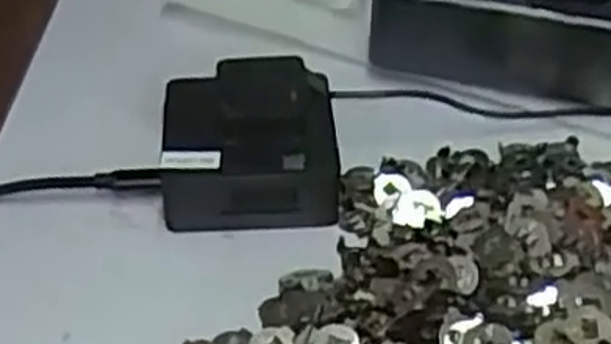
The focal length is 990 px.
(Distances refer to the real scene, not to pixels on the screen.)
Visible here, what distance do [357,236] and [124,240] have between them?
0.337 feet

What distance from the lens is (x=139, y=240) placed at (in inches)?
17.24

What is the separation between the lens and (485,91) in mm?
507

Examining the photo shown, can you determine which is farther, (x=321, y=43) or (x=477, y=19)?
(x=321, y=43)

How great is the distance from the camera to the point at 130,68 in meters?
0.636

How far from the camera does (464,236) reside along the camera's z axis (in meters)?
0.414

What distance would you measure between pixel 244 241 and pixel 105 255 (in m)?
0.061

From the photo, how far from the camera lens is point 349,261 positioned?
41.8 centimetres

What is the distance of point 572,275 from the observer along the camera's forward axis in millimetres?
397

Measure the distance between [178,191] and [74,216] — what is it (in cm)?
5.4

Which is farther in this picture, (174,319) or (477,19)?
(477,19)

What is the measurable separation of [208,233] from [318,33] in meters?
0.159

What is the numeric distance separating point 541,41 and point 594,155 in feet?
0.197

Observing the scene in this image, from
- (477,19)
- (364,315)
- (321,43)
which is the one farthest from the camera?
(321,43)

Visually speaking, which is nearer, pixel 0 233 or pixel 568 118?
pixel 0 233

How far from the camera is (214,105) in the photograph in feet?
1.490

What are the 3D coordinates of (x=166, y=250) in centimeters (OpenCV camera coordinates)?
(-6.1, 3.4, 43.1)

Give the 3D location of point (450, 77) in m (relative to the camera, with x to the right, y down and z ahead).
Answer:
(0.073, -0.048, 0.507)

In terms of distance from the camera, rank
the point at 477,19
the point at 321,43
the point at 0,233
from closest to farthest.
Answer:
1. the point at 0,233
2. the point at 477,19
3. the point at 321,43

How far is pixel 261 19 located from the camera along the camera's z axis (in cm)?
55.6

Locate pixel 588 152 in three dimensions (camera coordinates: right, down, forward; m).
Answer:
(0.134, -0.009, 0.479)

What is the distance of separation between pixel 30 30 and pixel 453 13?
0.989 m

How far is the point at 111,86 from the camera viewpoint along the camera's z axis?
66.4 centimetres
